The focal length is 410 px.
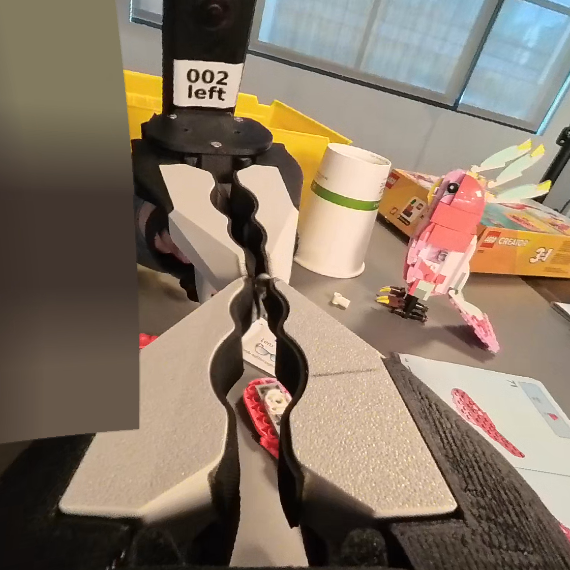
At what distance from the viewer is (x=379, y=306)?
0.386 metres

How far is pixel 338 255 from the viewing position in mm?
407

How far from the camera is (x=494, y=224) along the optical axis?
492 millimetres

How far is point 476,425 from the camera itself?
0.274 metres

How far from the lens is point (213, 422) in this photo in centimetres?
7.7

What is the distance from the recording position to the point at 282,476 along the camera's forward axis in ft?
0.639

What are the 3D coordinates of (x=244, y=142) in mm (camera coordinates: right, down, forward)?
(-24, -79, 239)

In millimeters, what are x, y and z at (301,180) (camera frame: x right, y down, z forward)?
(7, -54, 224)

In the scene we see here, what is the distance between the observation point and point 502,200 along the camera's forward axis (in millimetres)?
328

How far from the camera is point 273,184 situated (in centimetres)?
21.5

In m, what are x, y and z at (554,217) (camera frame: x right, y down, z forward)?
(0.381, -0.091, 0.620)

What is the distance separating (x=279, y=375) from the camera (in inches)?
4.34
